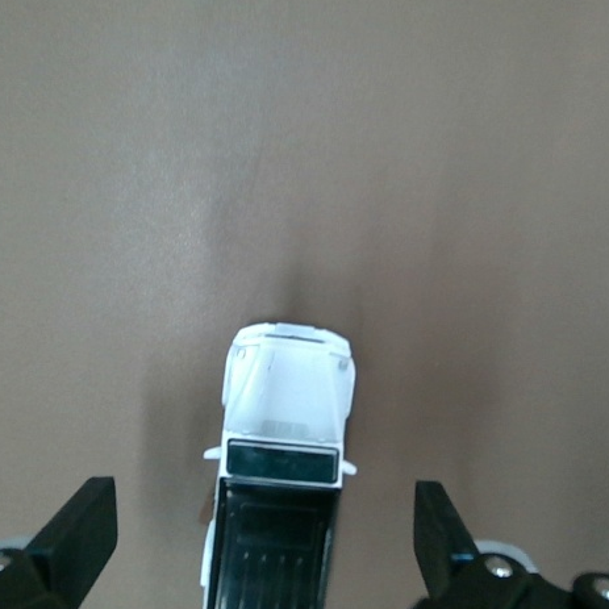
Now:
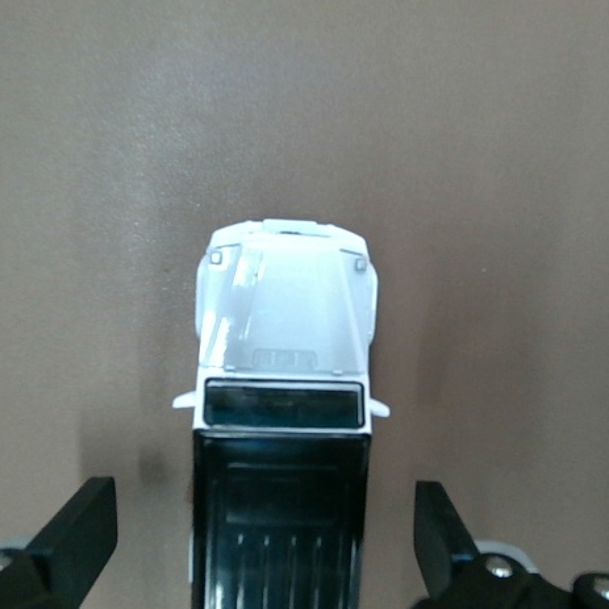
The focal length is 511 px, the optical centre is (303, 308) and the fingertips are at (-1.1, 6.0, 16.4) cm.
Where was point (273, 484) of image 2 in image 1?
[271, 518]
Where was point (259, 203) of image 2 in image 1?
[274, 304]
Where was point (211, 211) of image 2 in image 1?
[237, 306]
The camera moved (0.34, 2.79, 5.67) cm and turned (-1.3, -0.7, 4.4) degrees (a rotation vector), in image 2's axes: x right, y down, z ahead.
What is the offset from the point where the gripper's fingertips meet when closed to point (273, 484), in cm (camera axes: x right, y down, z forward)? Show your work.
In image 1: (271, 518)
Lens distortion: small, but the shift is too small to rely on once the turn is undone
Depth ≈ 12.6 cm
Right of the camera = (x − centre x) × depth / focal length = (273 − 303) × 12.6 / 511 = -0.7 cm
Down from the camera = (y − centre y) × depth / focal length = (484 − 308) × 12.6 / 511 = 4.3 cm
Offset = (right, down, depth) − fingertips = (-0.7, 4.3, 12.6) − (-1.1, 6.0, 16.4) = (0.4, -1.7, -3.8) cm
Between the fingers? no
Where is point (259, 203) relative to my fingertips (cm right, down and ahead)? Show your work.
In image 1: (274, 304)
Lens distortion: small
With the camera's turn undone = (274, 304) rotated by (1.3, 0.7, -4.4) degrees = (280, 294)
Shift in y = 294 − 203 = 91 px
Pixels from centre = 294 − 308 = -14 px
Depth = (focal length × move down − pixels from centre × move ahead) / shift = (511 × 2.79 − (-14) × 5.67) / 91 = (1425.69 − (-79.38)) / 91 = 1505.07 / 91 = 16.5 cm
Right of the camera = (x − centre x) × depth / focal length = (259 − 303) × 16.5 / 511 = -1.4 cm
Down from the camera = (y − centre y) × depth / focal length = (203 − 308) × 16.5 / 511 = -3.4 cm
Offset = (right, down, depth) − fingertips = (-1.4, -3.4, 16.5) − (-1.1, 6.0, 16.4) = (-0.3, -9.4, 0.1) cm
Between the fingers? no
